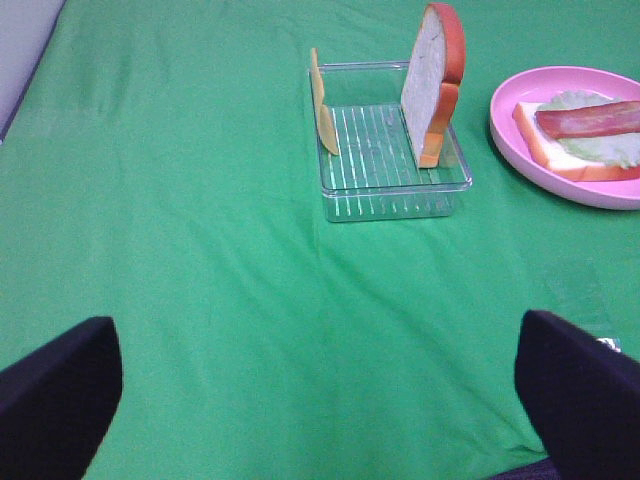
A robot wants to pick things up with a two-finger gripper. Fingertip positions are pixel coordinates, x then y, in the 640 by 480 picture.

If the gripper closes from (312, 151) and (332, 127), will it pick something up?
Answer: No

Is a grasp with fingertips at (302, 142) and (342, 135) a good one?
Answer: Yes

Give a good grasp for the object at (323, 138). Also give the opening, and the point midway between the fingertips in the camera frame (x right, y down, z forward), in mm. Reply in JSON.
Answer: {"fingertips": [[304, 143], [340, 141]], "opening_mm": 38, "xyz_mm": [5, -79, 517]}

